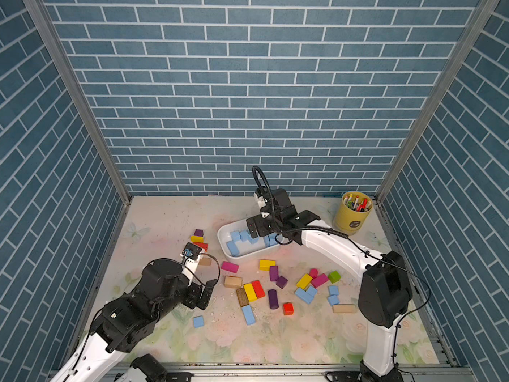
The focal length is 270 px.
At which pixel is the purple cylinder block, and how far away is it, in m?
(272, 295), 0.915 m
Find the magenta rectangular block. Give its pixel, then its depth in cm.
(231, 267), 100.1 cm
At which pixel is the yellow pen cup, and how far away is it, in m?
(355, 207), 1.074 m
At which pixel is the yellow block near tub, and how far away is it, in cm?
(264, 265), 98.6 cm
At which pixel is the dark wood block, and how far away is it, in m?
(243, 301), 0.905 m
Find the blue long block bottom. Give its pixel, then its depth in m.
(247, 311), 0.885 m
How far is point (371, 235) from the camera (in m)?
1.112
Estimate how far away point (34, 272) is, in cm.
71.1
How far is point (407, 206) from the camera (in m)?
1.079
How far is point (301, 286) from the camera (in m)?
0.943
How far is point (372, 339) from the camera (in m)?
0.600
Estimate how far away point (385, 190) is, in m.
1.245
